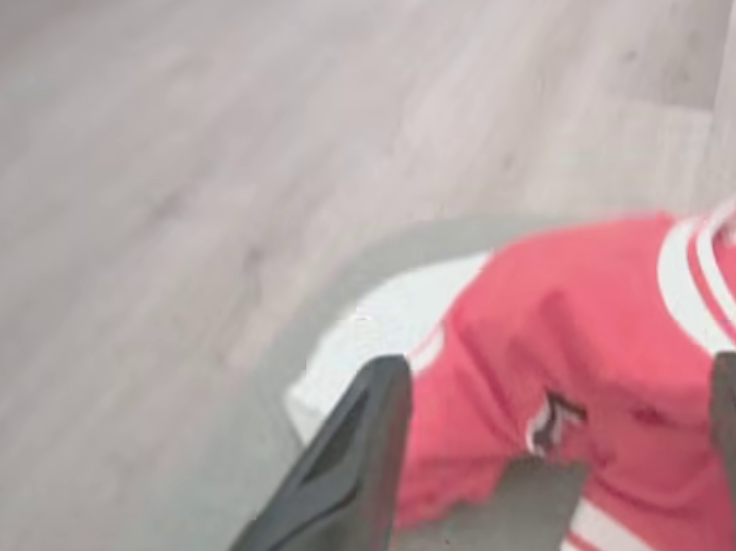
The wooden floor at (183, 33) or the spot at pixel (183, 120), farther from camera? the wooden floor at (183, 33)
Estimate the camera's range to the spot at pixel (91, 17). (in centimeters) around 158 centimetres
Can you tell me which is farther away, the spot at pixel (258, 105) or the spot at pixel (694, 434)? the spot at pixel (258, 105)
